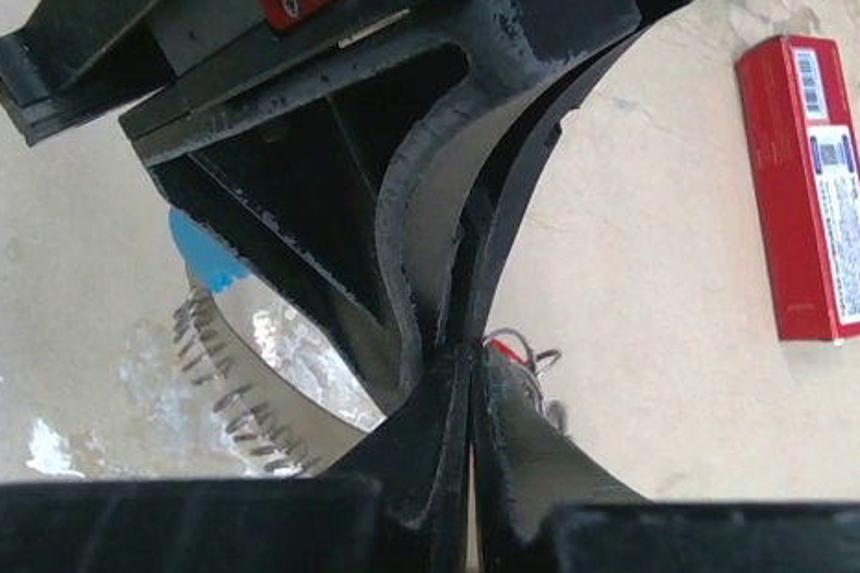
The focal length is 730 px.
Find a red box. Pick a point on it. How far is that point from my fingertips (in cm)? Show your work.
Where the fingertips would meet: pixel (470, 359), depth ≈ 14.9 cm
Red box: pixel (805, 159), depth ≈ 43.2 cm
Forward = object depth - fingertip depth = 43.2 - 14.9 = 28.3 cm
Right of the fingertips ≈ 19.7 cm
Down from the fingertips ≈ -8.5 cm
Distance = √(forward² + right² + down²) = √(28.3² + 19.7² + (-8.5)²) = 35.5 cm
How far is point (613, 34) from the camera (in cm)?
7.4
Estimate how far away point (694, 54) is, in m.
0.460
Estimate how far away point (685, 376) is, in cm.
43.0
